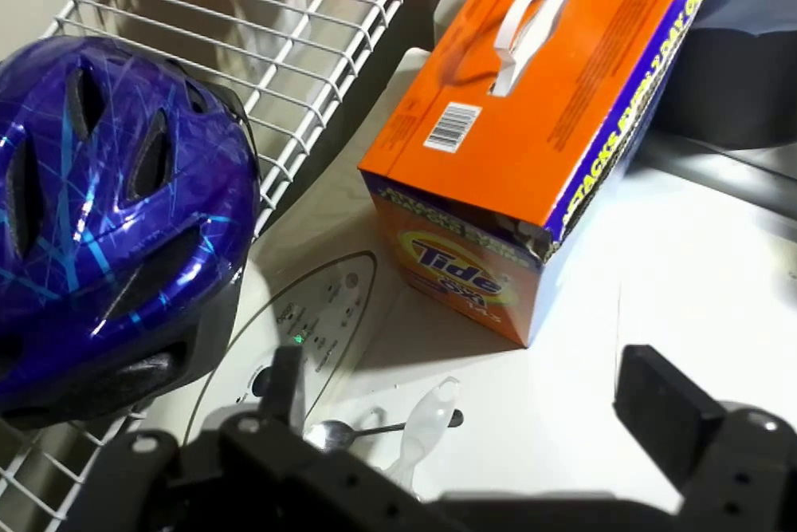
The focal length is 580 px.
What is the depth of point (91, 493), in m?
0.094
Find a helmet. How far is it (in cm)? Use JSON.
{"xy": [70, 231], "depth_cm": 27.7}
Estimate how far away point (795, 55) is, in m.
0.508
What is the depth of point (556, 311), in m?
0.644
